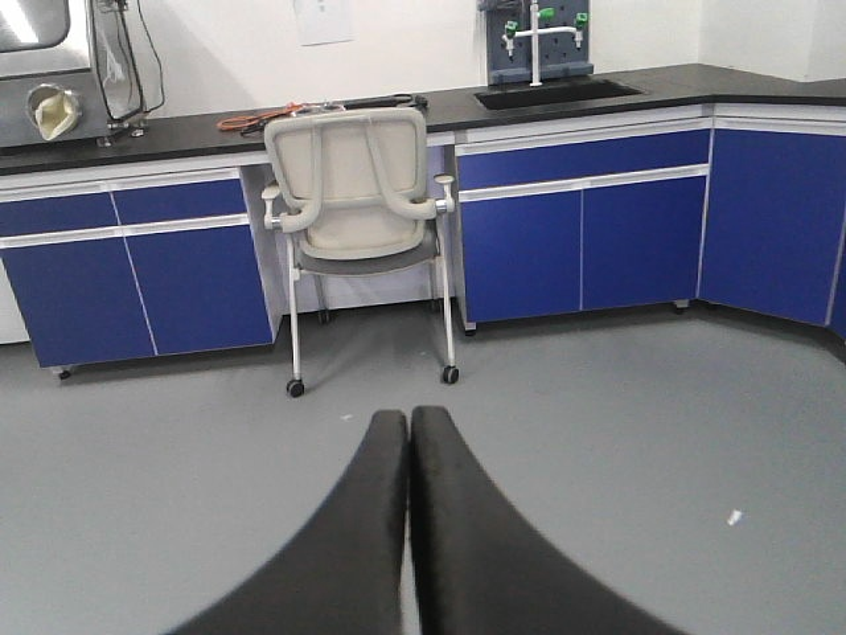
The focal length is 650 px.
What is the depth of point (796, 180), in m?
1.858
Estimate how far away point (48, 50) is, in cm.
195.1
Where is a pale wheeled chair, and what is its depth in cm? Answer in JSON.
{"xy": [358, 199], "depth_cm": 179.3}
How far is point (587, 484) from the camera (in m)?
1.530
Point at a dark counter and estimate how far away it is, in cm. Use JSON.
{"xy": [688, 80], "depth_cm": 218.6}
